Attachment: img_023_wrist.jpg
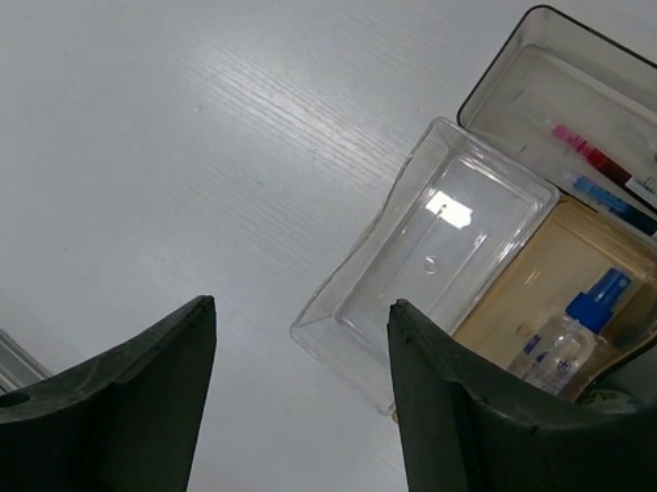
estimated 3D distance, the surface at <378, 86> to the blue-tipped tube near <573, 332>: 21 cm
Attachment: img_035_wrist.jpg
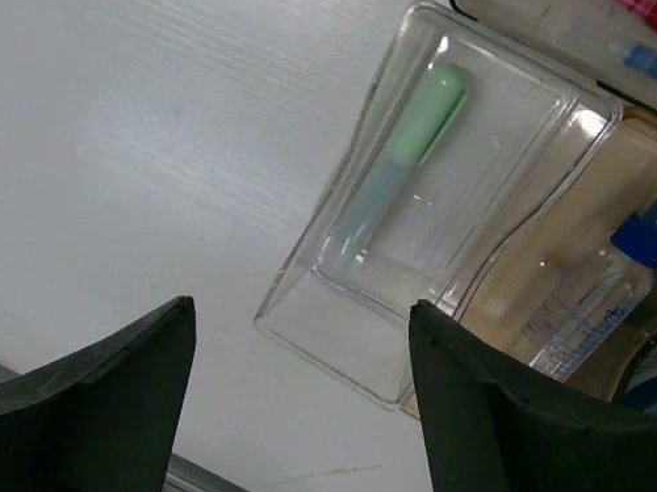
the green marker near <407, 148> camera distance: 26 cm
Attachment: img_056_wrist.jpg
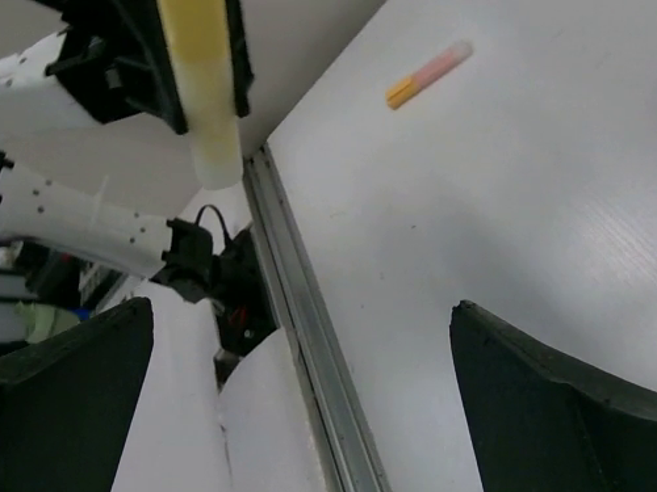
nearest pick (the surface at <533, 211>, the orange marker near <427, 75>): The surface at <533, 211>
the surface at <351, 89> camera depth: 74 cm
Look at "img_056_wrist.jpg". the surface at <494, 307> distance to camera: 46 cm
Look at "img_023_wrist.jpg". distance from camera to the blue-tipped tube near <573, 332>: 31 cm
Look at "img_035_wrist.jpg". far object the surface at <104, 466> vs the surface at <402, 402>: The surface at <402, 402>
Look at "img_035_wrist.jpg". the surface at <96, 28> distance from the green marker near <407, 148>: 18 cm
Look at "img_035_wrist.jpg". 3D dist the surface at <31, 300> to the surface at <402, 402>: 27 cm
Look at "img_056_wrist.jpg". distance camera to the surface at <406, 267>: 54 cm
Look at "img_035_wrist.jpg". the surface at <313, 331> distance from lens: 32 cm
